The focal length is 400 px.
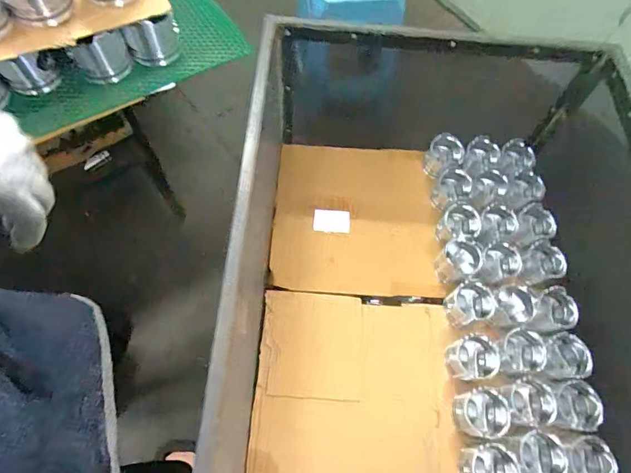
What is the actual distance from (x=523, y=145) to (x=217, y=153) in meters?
1.008

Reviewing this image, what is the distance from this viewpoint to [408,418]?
33.06 inches

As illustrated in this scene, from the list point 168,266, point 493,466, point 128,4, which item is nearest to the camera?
point 128,4

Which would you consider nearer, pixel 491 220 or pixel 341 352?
pixel 341 352

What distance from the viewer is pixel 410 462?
0.799 meters

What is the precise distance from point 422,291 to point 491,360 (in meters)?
0.210

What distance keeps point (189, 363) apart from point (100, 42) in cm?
84.8

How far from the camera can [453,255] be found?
95.3cm

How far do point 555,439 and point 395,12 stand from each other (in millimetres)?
1188

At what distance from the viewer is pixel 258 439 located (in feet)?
2.647

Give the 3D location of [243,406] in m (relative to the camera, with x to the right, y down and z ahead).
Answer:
(-0.147, 0.349, 0.821)

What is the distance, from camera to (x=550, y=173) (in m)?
1.021

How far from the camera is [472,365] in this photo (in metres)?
0.859

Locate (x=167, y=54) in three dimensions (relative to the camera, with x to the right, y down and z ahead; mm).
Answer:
(-266, -327, 720)

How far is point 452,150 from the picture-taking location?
3.506 ft

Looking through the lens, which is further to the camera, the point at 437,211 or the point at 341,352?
the point at 437,211

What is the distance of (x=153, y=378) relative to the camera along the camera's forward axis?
113.2 cm

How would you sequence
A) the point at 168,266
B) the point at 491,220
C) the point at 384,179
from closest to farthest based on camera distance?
1. the point at 491,220
2. the point at 384,179
3. the point at 168,266

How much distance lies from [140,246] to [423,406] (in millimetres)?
937

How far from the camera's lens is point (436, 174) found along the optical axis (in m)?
1.087

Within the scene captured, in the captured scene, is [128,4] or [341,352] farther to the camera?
[341,352]

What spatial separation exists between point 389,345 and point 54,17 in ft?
2.845

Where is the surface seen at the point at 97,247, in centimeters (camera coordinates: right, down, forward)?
(-65.4, 3.2, 119.9)
